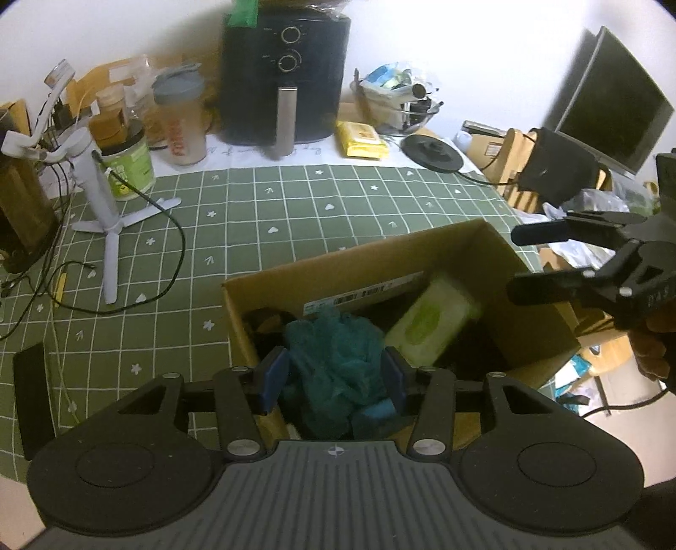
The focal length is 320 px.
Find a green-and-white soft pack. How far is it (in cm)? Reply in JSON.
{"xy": [431, 326], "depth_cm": 28.9}
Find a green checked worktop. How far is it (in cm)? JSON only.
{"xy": [296, 203], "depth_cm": 50.7}
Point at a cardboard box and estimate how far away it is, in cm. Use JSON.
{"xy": [359, 258], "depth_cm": 25.2}
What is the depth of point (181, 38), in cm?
58.4
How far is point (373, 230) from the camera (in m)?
0.496
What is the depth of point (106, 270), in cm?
35.8
